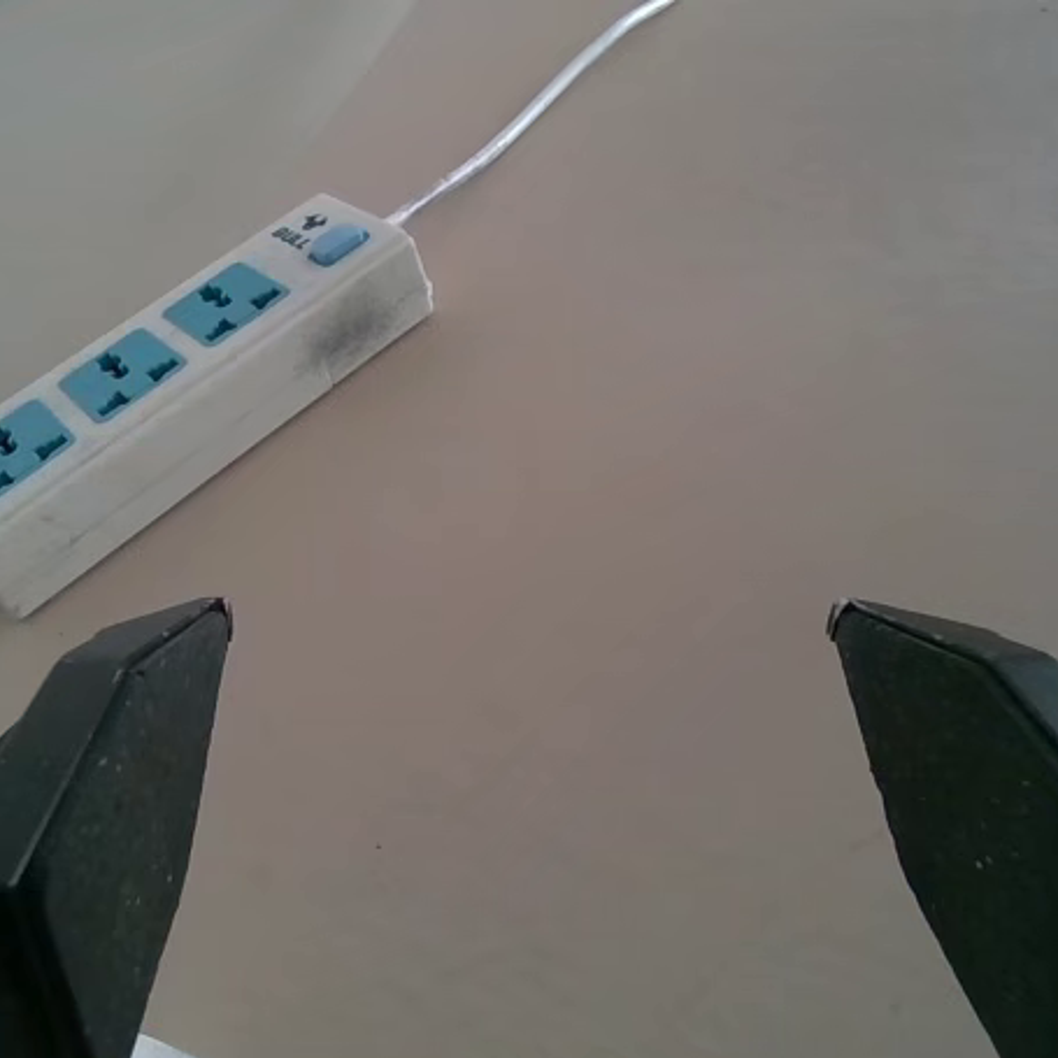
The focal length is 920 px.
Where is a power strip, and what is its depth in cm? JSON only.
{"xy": [177, 398], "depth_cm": 28.4}
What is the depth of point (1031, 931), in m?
0.070
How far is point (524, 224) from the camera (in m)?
0.360
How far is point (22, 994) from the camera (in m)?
0.062
